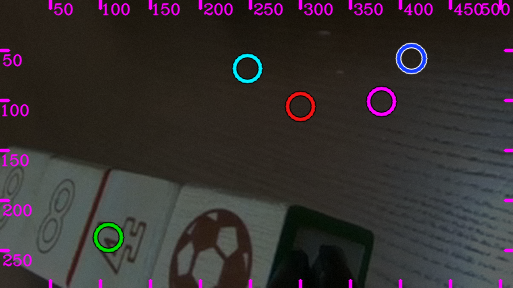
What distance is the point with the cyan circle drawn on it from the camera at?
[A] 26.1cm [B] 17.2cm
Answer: [A]
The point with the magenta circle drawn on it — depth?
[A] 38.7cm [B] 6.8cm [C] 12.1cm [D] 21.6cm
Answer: [D]
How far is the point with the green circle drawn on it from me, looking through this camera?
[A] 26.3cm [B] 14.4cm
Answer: [B]
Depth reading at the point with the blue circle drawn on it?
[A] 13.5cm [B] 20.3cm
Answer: [B]
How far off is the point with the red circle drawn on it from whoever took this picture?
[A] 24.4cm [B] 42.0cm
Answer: [A]
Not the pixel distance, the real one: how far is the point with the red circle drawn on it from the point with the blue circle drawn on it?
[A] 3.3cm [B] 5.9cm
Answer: [B]
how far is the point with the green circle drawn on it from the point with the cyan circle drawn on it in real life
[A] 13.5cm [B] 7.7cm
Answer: [A]
